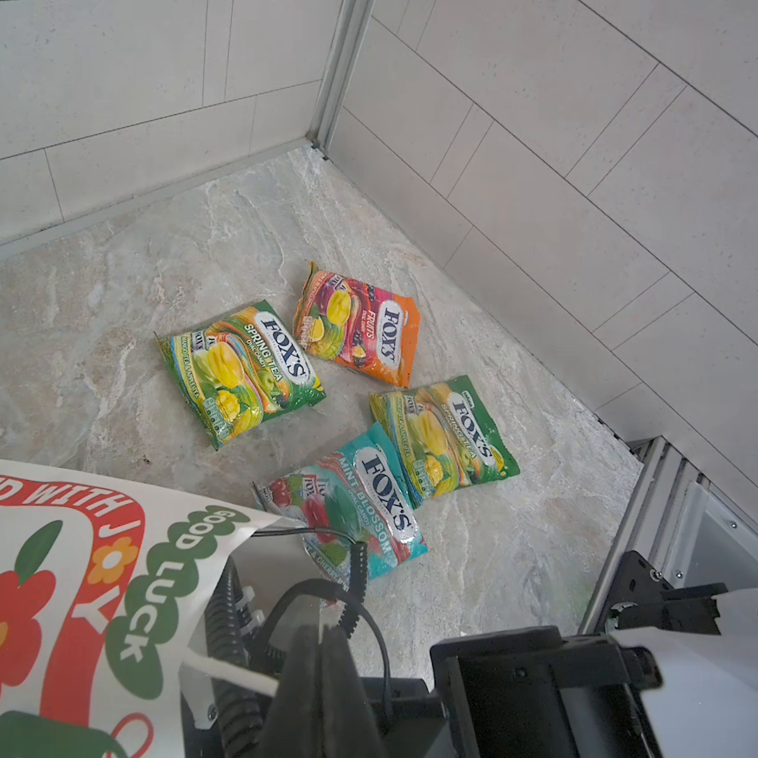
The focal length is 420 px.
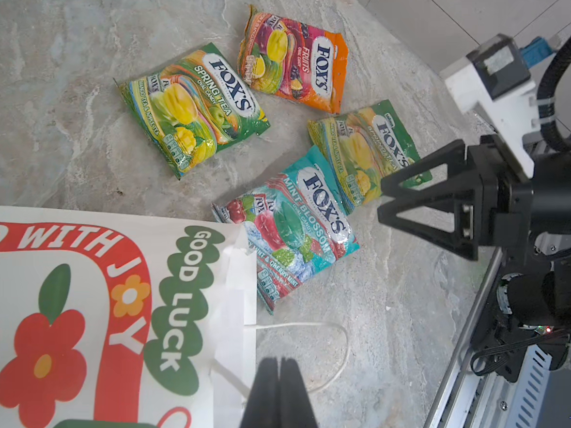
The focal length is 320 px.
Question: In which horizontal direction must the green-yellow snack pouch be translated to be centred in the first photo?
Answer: Right.

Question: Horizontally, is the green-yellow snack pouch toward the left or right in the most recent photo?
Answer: Left.

